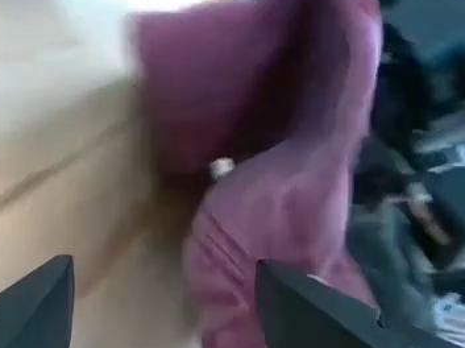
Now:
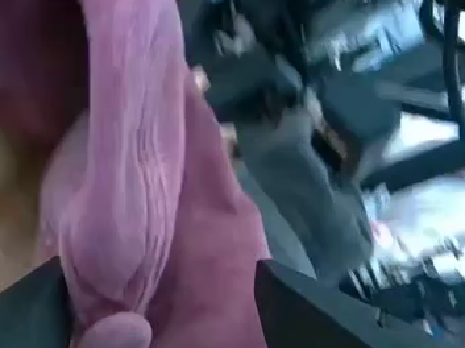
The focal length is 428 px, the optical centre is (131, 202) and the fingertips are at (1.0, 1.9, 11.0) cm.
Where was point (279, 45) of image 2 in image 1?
[396, 138]
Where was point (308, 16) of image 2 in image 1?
[428, 117]
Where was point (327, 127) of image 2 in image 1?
[431, 214]
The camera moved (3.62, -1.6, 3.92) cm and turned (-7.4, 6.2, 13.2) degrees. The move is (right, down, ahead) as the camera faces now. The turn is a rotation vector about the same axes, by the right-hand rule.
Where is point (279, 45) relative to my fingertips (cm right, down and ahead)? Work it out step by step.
Match in image 1: (396, 138)
Lens distortion: small
Without the rotation = (396, 138) rotated by (7.4, -6.2, -13.2) degrees = (317, 33)
Parallax in x = 317 - 279 = 38 px
Pixels from centre = 317 - 131 = 186 px
Depth = (focal length * move right - pixels from centre * move ahead) / parallax = (428 * 3.62 - 186 * 3.92) / 38 = (1549.36 - 729.12) / 38 = 820.24 / 38 = 21.6 cm
Right of the camera ≈ 7.6 cm
Down from the camera ≈ -8.0 cm
From the fingertips = (right, down, depth) - fingertips = (7.6, -8.0, 21.6) - (1.0, 1.9, 11.0) = (6.6, -9.9, 10.6) cm
Would the fingertips close on that exact spot? no
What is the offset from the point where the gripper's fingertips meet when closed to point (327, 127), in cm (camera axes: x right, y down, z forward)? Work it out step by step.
Match in image 1: (431, 214)
Lens distortion: too large to triangulate
Depth ≈ 20.1 cm
Right of the camera = (x - centre x) * depth / focal length = (327 - 131) * 20.1 / 428 = 9.2 cm
Down from the camera = (y - centre y) * depth / focal length = (127 - 202) * 20.1 / 428 = -3.5 cm
From the fingertips = (right, down, depth) - fingertips = (9.2, -3.5, 20.1) - (1.0, 1.9, 11.0) = (8.2, -5.4, 9.1) cm
Would the fingertips close on that exact spot? no
